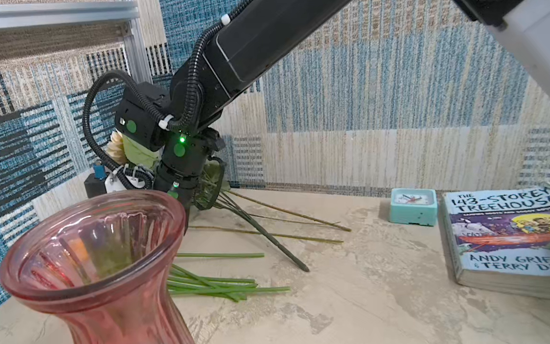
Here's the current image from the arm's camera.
In terms of distance to the camera, which is greater: the spot at pixel x=177, y=342 or the spot at pixel x=449, y=46? the spot at pixel x=449, y=46
please estimate depth for the spot at pixel x=531, y=192
[inches] A rough figure will do. Don't use digits. twenty-two inches
what is distance of the spot at pixel x=360, y=259 to the camera
[inches] A rough figure will do. Don't use digits. nineteen inches
Can you tell how far the spot at pixel x=175, y=5 is from the camera, in inches? A rough figure will do. Don't use digits. twenty-seven inches
Of the spot at pixel x=213, y=202 and the spot at pixel x=341, y=297, which has the smaller depth? the spot at pixel x=341, y=297
